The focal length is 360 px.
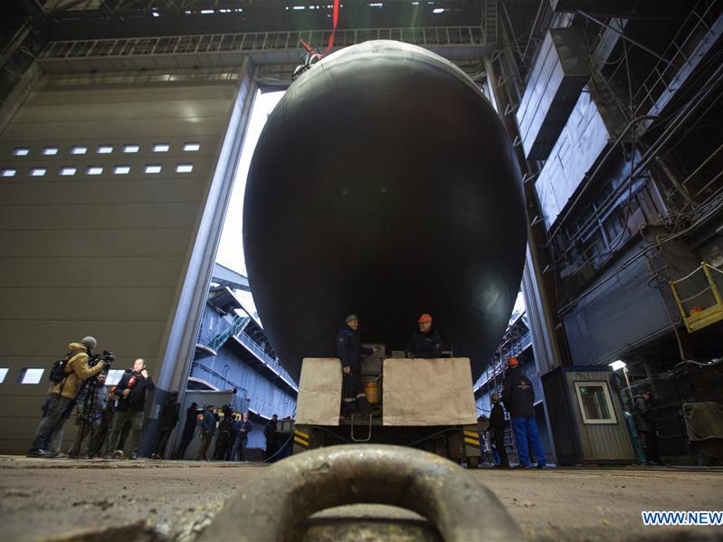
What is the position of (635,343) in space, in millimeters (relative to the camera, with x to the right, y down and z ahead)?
(6687, 1761, 8540)

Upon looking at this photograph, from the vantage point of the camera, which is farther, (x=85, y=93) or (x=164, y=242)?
(x=85, y=93)

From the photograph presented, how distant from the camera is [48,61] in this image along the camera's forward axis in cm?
1628

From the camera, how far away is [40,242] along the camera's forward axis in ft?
39.0

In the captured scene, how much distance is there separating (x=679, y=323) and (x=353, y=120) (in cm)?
834

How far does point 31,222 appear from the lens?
483 inches

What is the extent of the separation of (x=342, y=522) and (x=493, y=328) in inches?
124

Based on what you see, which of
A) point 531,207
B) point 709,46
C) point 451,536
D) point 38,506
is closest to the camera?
point 451,536

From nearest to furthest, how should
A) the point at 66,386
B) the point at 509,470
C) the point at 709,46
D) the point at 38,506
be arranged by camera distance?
the point at 38,506 → the point at 509,470 → the point at 66,386 → the point at 709,46

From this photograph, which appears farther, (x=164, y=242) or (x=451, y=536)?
(x=164, y=242)

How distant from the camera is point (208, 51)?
15.8 meters

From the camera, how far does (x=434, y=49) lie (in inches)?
584

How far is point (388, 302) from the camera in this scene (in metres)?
3.06

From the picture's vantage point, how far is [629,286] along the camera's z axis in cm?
927

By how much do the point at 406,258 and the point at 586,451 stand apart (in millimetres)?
6213

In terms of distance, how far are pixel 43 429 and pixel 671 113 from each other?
13.7 m

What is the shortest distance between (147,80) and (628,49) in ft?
58.5

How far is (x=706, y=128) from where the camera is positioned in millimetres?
8988

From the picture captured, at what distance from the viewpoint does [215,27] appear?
16.9m

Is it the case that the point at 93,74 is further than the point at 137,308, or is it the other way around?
the point at 93,74

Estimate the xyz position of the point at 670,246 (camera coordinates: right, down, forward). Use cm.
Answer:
(722, -57, 816)

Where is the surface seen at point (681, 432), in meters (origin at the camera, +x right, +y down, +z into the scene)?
(7.07, 3.55, 7.69)

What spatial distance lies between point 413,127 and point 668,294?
8199mm
